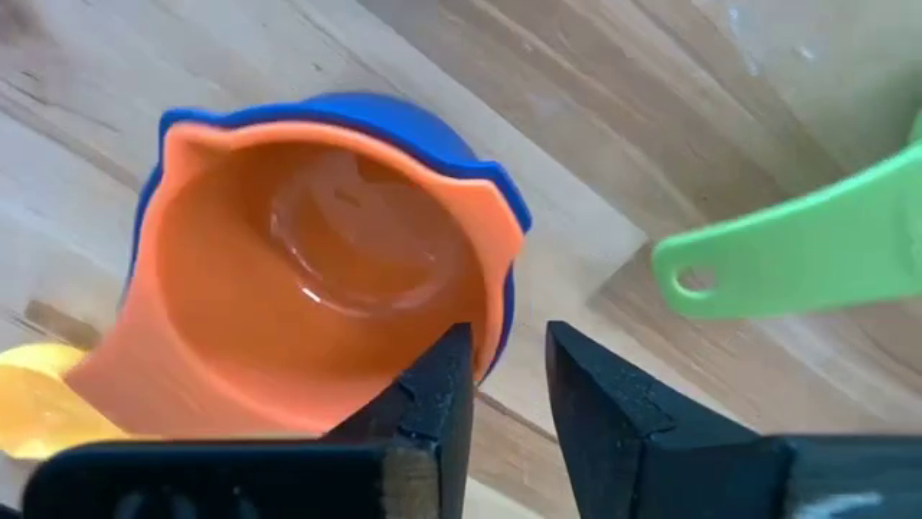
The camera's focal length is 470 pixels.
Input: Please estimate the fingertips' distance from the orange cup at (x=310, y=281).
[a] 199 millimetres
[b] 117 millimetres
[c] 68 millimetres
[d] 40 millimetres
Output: c
